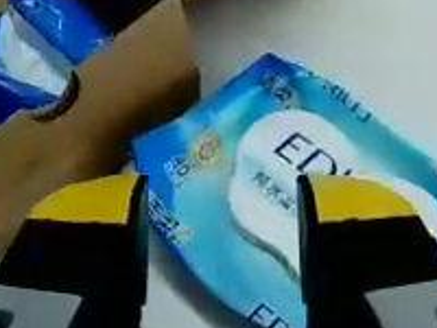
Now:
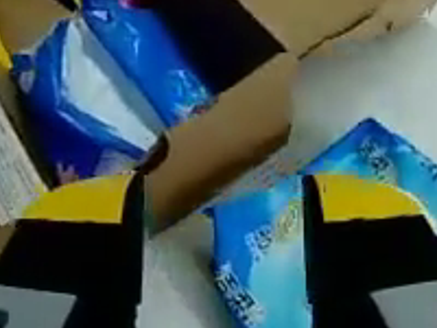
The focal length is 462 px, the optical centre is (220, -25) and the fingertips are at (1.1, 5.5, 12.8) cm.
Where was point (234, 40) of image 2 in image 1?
out of view
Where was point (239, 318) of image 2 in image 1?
[167, 238]
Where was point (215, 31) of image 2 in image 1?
out of view
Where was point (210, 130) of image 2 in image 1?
[116, 70]
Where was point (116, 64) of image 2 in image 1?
[44, 39]
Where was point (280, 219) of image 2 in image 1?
[195, 148]
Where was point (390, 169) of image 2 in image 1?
[294, 97]
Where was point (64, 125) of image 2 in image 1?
[2, 91]
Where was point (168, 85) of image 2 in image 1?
[89, 51]
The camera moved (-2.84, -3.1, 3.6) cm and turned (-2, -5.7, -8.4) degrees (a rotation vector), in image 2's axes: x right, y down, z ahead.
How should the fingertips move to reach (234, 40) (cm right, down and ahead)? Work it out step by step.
In image 1: out of view, so can't triangulate
Estimated depth: about 21.7 cm
Right of the camera = (x - centre x) * depth / focal length = (234 - 220) * 21.7 / 462 = 0.7 cm
Down from the camera = (y - centre y) * depth / focal length = (40 - (-25)) * 21.7 / 462 = 3.1 cm
From the fingertips = (right, down, depth) - fingertips = (0.7, 3.1, 21.7) - (1.1, 5.5, 12.8) = (-0.4, -2.4, 8.9) cm
Between the fingers? no
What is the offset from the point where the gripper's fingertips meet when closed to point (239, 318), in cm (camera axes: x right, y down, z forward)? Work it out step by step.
In image 1: (167, 238)
Lens distortion: too large to triangulate
Estimated depth: about 14.7 cm
Right of the camera: about 0.7 cm
Down from the camera: about 13.7 cm
From the fingertips = (right, down, depth) - fingertips = (0.7, 13.7, 14.7) - (1.1, 5.5, 12.8) = (-0.4, 8.2, 1.9) cm
Between the fingers? no
